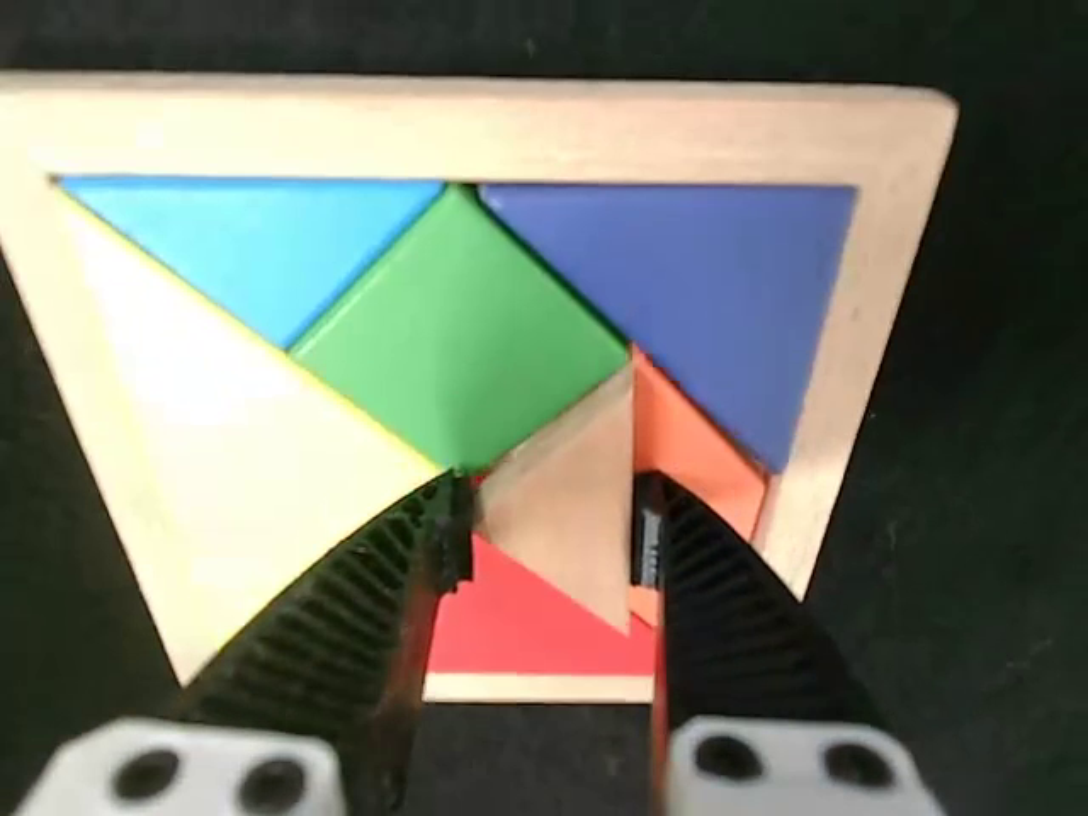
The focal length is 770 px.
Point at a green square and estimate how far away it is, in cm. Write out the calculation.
Pixel: (459, 344)
Edge pixels: (373, 265), (538, 428)
Size in the image = sqrt((538 - 373)^2 + (428 - 265)^2) = 232 px
Physical size ≈ 3.6 cm
Distance from the camera = focal length * physical size / size in the image = 770 * 3.6 / 232 = 11.9 cm
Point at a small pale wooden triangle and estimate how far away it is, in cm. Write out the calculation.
Pixel: (556, 493)
Edge pixels: (480, 494), (629, 499)
Size in the image = sqrt((629 - 480)^2 + (499 - 494)^2) = 149 px
Physical size ≈ 2.4 cm
Distance from the camera = focal length * physical size / size in the image = 770 * 2.4 / 149 = 12.4 cm
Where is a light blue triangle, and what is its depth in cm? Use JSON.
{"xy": [274, 247], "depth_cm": 11.0}
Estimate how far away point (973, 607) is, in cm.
15.9
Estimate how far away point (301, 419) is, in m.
0.13
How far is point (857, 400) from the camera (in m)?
0.12
